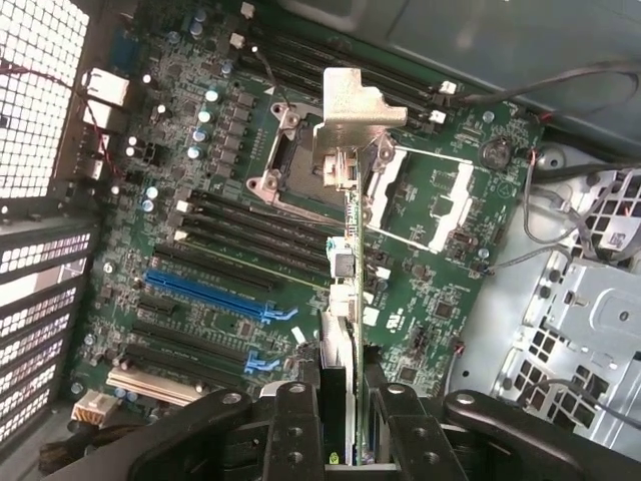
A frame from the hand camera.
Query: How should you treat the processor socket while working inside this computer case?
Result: Keep your fingers and any parts clear of the socket so that its delicate contact area isn't knocked or scratched.
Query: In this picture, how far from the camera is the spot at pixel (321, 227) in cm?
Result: 29.1
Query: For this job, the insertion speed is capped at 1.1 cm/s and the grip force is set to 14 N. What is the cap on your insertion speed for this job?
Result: Your insertion speed is capped at 1.1 cm/s.
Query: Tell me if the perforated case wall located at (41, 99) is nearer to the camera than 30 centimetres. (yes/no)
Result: yes
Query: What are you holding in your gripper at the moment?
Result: A circuit card with a metal bracket
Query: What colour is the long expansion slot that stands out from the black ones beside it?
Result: The long expansion slot that stands out is blue.
